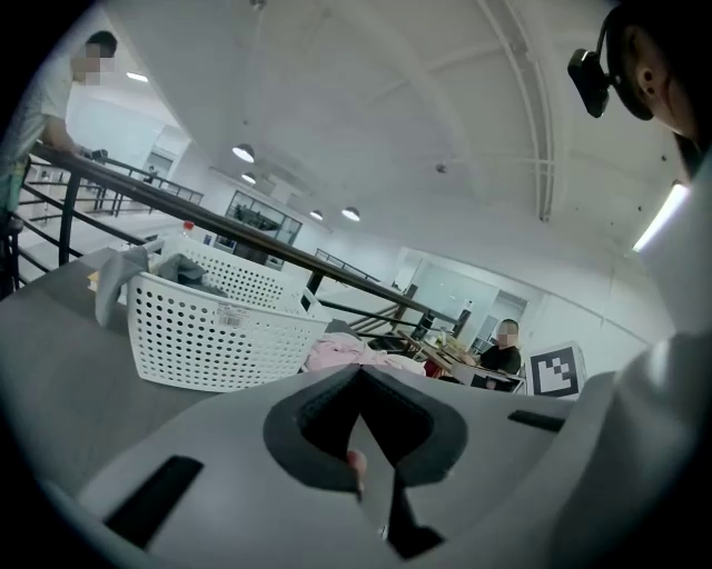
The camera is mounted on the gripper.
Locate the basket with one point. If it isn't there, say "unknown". (211, 333)
